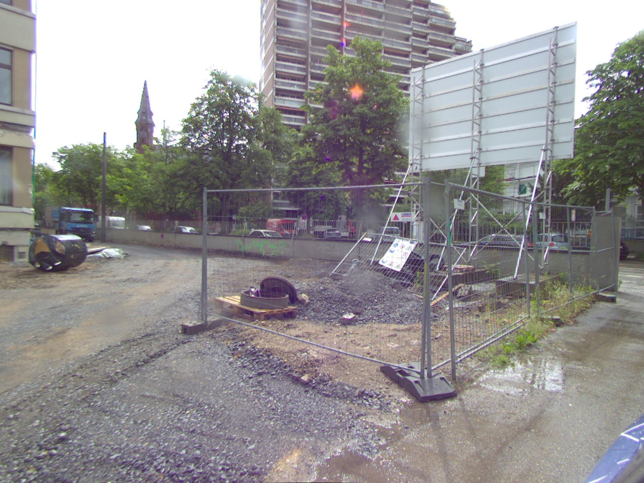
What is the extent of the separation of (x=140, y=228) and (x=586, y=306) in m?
30.4

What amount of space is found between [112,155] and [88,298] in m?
48.2

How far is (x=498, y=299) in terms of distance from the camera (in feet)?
28.4

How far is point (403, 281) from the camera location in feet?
34.1

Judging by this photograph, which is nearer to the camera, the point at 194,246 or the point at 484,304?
the point at 484,304

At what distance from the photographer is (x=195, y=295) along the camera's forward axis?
8.66 metres

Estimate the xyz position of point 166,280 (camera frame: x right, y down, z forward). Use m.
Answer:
(-4.41, 1.07, 11.27)

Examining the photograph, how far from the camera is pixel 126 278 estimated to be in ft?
36.7

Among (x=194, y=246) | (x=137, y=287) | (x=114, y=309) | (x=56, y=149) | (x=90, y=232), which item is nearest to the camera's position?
(x=114, y=309)

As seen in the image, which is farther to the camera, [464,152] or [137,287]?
[464,152]

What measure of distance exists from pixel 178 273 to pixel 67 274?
3.20 m

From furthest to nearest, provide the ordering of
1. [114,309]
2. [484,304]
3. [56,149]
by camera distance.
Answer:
[56,149] → [484,304] → [114,309]

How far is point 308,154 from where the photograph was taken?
69.4 ft

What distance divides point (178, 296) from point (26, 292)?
3.42 metres

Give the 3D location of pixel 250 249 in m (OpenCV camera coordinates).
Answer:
(-3.76, 0.41, 21.10)

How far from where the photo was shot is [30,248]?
12.0 meters

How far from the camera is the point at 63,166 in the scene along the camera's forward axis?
49.2 meters

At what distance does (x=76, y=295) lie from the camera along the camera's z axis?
847 cm

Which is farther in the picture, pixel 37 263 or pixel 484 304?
pixel 37 263

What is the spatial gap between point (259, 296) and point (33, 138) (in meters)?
17.5

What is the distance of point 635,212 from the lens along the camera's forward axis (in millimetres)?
35047

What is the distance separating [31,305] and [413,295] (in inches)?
298

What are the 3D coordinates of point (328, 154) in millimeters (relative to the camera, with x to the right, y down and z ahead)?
(313, -4147, 19761)
